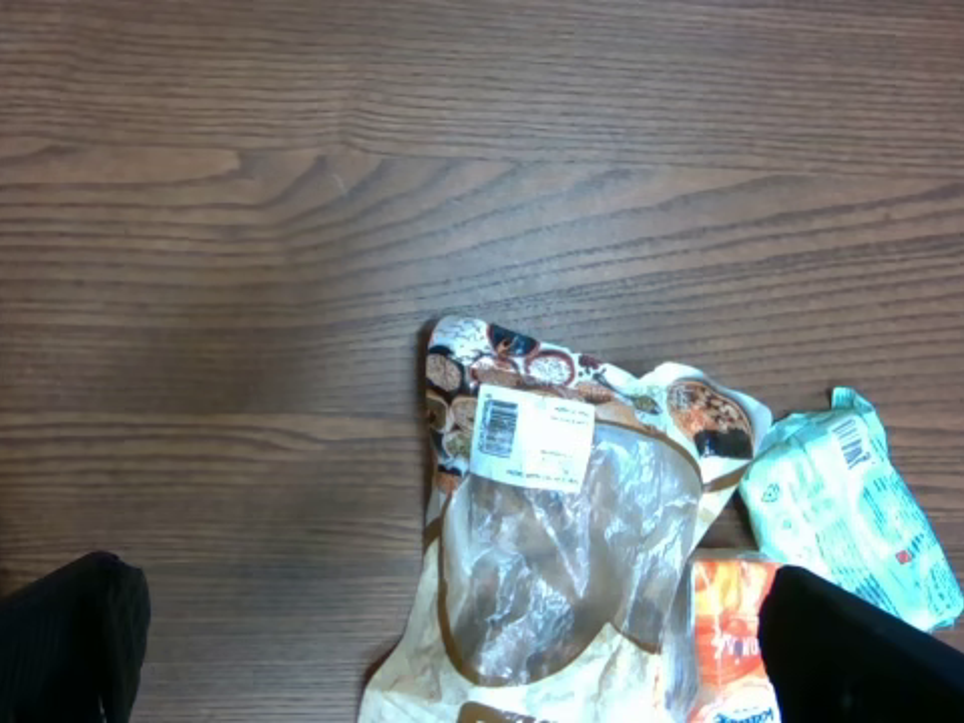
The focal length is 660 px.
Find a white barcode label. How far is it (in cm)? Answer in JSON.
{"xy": [533, 430], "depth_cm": 27.0}
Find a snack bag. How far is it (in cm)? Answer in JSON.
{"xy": [836, 515], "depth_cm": 31.3}
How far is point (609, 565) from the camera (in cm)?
27.4
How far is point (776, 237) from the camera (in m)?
0.326
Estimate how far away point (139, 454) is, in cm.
30.1
